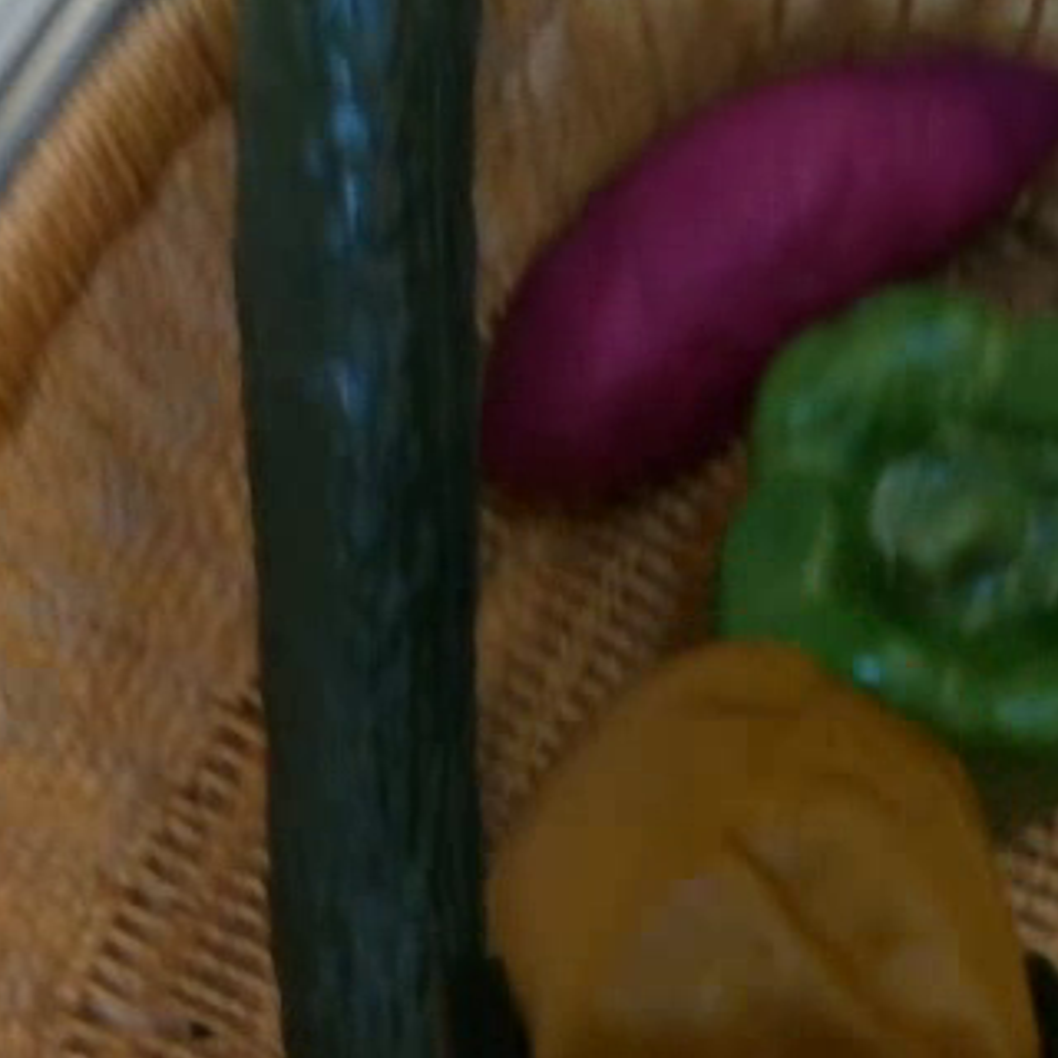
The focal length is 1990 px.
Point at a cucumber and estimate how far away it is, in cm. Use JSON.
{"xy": [358, 18], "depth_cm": 30.4}
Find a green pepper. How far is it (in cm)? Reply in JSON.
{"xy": [983, 524], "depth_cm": 27.0}
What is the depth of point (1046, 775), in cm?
27.1
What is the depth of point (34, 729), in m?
0.371
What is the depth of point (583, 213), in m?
0.347
